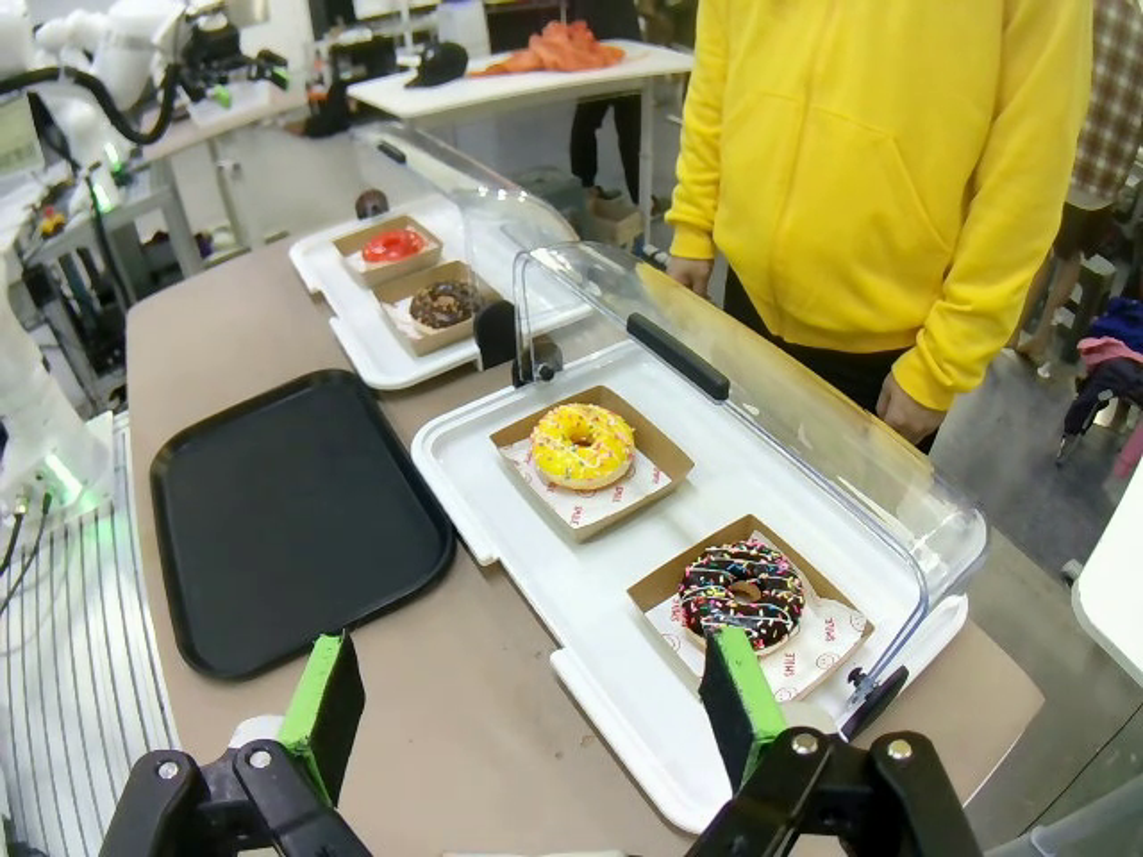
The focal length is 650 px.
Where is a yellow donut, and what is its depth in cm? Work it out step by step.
Position in the image: (581, 441)
Endpoints: (533, 447), (634, 447)
Apparent size = 634 - 533 = 101 px
Physical size: about 9.0 cm
Depth = focal length * physical size / apparent size = 650 * 9.0 / 101 = 57.9 cm
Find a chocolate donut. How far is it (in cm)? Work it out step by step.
Position in the image: (450, 302)
Endpoints: (413, 317), (476, 290)
Apparent size = sqrt((476 - 413)^2 + (317 - 290)^2) = 69 px
Physical size: about 8.5 cm
Depth = focal length * physical size / apparent size = 650 * 8.5 / 69 = 80.1 cm
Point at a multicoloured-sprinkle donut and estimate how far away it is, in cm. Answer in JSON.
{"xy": [743, 584], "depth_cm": 45.0}
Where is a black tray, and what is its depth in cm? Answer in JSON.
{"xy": [299, 522], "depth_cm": 56.5}
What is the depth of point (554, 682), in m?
0.449
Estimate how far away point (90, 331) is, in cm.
189.3
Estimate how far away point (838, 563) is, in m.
0.508
